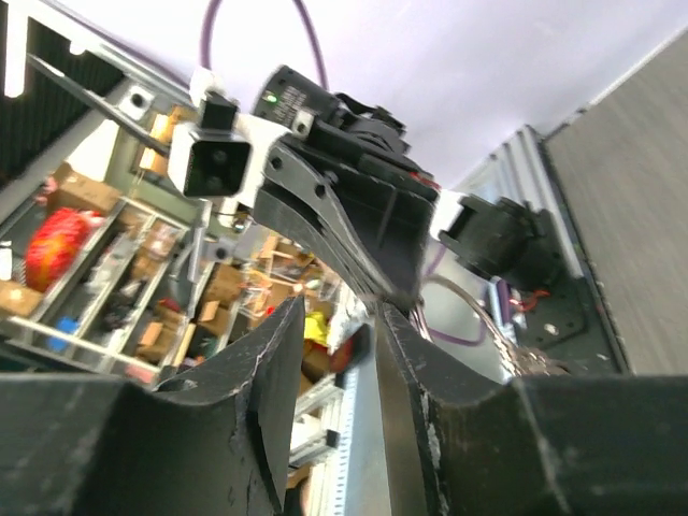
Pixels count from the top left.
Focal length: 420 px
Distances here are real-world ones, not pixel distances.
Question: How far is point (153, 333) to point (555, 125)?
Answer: 328.7 centimetres.

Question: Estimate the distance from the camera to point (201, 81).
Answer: 25.1 centimetres.

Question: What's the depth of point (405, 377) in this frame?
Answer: 8.1 centimetres.

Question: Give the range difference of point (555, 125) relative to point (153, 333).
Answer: -257.2 centimetres.

